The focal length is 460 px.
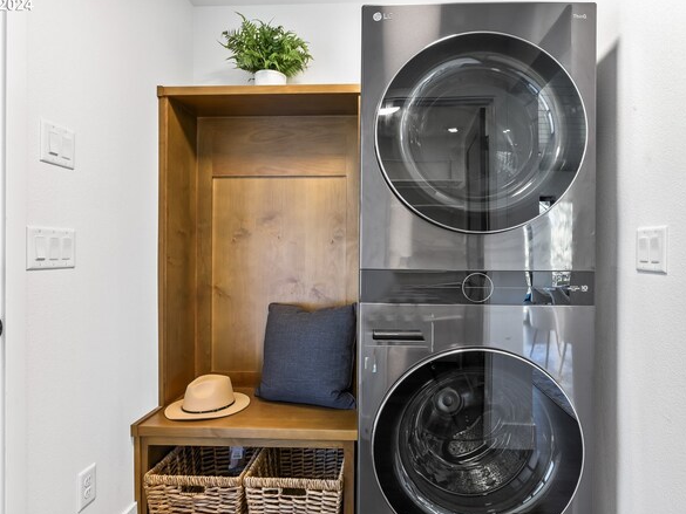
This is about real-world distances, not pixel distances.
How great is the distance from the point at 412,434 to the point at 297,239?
108 centimetres

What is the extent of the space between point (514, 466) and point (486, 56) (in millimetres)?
1241

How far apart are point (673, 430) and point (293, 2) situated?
215 centimetres

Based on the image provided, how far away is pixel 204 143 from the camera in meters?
2.19

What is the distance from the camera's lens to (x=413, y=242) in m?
1.40

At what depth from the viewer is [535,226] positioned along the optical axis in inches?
53.9

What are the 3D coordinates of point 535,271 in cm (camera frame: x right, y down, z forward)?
(58, 4, 137)

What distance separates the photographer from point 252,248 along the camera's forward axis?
220cm

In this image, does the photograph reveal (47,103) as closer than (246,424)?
Yes

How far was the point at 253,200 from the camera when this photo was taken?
86.4 inches

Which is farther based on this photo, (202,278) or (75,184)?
(202,278)

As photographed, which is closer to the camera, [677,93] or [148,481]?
[677,93]

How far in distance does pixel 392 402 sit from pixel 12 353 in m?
0.99

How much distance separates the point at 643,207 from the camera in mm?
1226

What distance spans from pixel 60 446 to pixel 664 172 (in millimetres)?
1743

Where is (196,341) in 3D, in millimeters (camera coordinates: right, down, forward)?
(-681, 393, 2169)

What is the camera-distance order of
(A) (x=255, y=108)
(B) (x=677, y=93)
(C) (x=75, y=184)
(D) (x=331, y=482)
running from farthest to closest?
(A) (x=255, y=108)
(D) (x=331, y=482)
(C) (x=75, y=184)
(B) (x=677, y=93)

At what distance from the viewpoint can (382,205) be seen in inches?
55.2

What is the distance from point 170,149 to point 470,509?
169 centimetres

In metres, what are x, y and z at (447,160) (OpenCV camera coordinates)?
(0.31, -0.29, 1.39)

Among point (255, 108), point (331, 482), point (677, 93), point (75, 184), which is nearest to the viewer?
point (677, 93)

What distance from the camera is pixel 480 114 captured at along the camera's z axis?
138 centimetres

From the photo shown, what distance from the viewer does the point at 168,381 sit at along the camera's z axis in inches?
74.4
